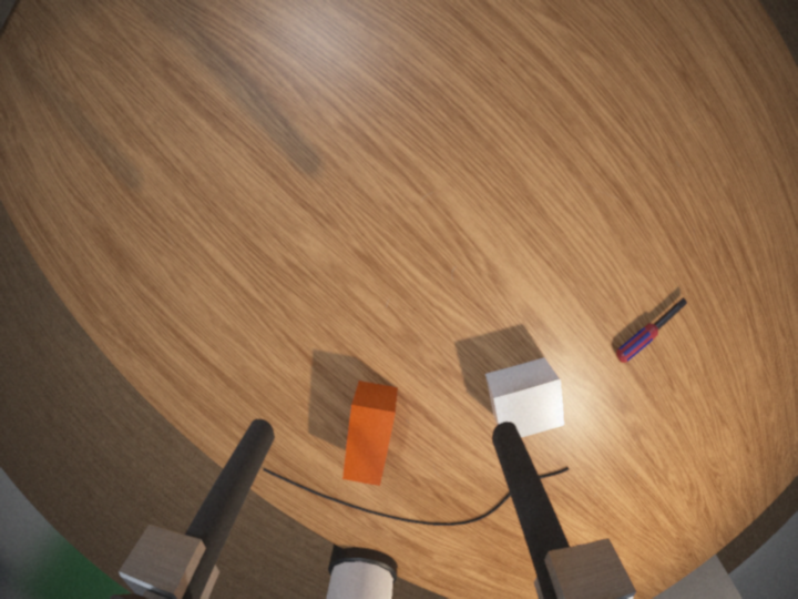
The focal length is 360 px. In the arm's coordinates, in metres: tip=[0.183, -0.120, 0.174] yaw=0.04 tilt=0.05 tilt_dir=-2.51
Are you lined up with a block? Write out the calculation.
Block: pixel (369, 432)
Going straight down, the gripper lands at: (395, 336)
Offset right in the image ≈ -0.019 m
Offset up in the image ≈ -0.067 m
Image right, in the arm's axes = (cos(yaw), sin(yaw)) = (cos(0.04), sin(0.04)) = (0.999, 0.040)
Image up, in the arm's axes = (-sin(yaw), cos(yaw)) = (-0.040, 0.999)
Move = offset right × image right + offset up × image up = -0.019 × (0.999, 0.040) + (-0.067) × (-0.040, 0.999) = (-0.016, -0.068) m
Goal = tip + move = (0.183, -0.120) + (-0.016, -0.068) = (0.167, -0.188) m
Distance to move = √((-0.016)² + (-0.068)²) = 0.070 m
Lined up (within 0.02 m)? 0.070 ≥ 0.02, so no
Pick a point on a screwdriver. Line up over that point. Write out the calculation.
Screwdriver: pixel (646, 334)
Going straight down, the gripper lands at: (395, 336)
Offset right in the image ≈ 0.218 m
Offset up in the image ≈ 0.005 m
Image right, in the arm's axes = (cos(yaw), sin(yaw)) = (cos(0.04), sin(0.04)) = (0.999, 0.040)
Image up, in the arm's axes = (-sin(yaw), cos(yaw)) = (-0.040, 0.999)
Move = offset right × image right + offset up × image up = 0.218 × (0.999, 0.040) + 0.005 × (-0.040, 0.999) = (0.218, 0.014) m
Goal = tip + move = (0.183, -0.120) + (0.218, 0.014) = (0.401, -0.106) m
Distance to move = √(0.218² + 0.014²) = 0.218 m
Lined up before the move (within 0.02 m)? 0.218 ≥ 0.02, so no
